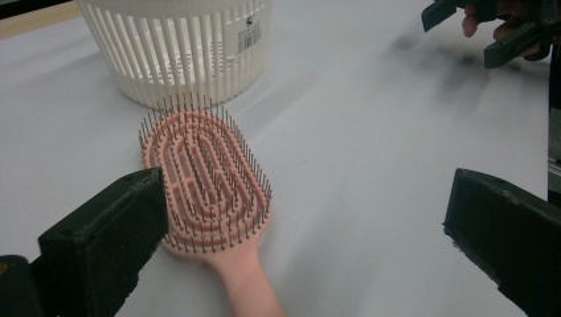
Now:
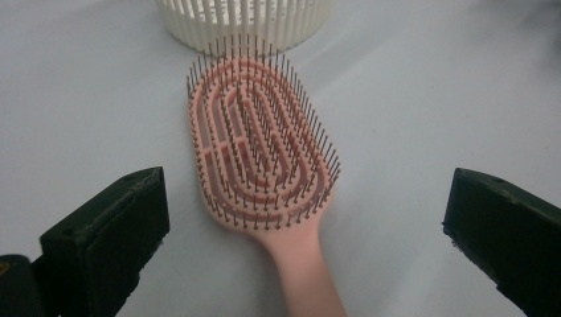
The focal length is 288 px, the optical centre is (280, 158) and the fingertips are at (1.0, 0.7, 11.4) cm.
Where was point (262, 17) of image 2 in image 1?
[203, 76]
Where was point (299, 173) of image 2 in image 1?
[241, 203]
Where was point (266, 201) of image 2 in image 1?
[211, 228]
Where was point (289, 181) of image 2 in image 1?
[231, 210]
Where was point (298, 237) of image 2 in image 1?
[240, 254]
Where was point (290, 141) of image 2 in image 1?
[232, 177]
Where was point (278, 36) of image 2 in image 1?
[218, 90]
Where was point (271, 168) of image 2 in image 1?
[216, 201]
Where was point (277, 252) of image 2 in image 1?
[223, 269]
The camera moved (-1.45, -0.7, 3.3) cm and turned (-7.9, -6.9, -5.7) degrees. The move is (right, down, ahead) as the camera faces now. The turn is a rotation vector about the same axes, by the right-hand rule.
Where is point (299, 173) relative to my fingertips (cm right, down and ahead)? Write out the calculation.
In image 1: (241, 203)
Lens distortion: small
Without the rotation = (241, 203) rotated by (7.9, 6.9, 5.7) degrees = (274, 160)
Parallax in x = 274 − 299 = -25 px
Pixels from centre = 274 − 280 = -6 px
Depth = (focal length × move right − pixels from centre × move ahead) / parallax = (288 × (-1.45) − (-6) × 3.3) / (-25) = (-417.6 − (-19.8)) / (-25) = -397.8 / (-25) = 15.9 cm
Right of the camera = (x − centre x) × depth / focal length = (299 − 280) × 15.9 / 288 = 1.0 cm
Down from the camera = (y − centre y) × depth / focal length = (173 − 158) × 15.9 / 288 = 0.8 cm
From the fingertips = (right, down, depth) − fingertips = (1.0, 0.8, 15.9) − (1.0, 0.7, 11.4) = (0.0, 0.1, 4.5) cm
Is that point where the fingertips would close? no
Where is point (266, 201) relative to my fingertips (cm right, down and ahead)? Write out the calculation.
In image 1: (211, 228)
Lens distortion: small
Without the rotation = (211, 228) rotated by (7.9, 6.9, 5.7) degrees = (244, 181)
Parallax in x = 244 − 266 = -22 px
Pixels from centre = 244 − 280 = -36 px
Depth = (focal length × move right − pixels from centre × move ahead) / parallax = (288 × (-1.45) − (-36) × 3.3) / (-22) = (-417.6 − (-118.8)) / (-22) = -298.8 / (-22) = 13.6 cm
Right of the camera = (x − centre x) × depth / focal length = (266 − 280) × 13.6 / 288 = -0.7 cm
Down from the camera = (y − centre y) × depth / focal length = (201 − 158) × 13.6 / 288 = 2.0 cm
From the fingertips = (right, down, depth) − fingertips = (-0.7, 2.0, 13.6) − (1.0, 0.7, 11.4) = (-1.7, 1.3, 2.2) cm
Is that point where the fingertips would close? no
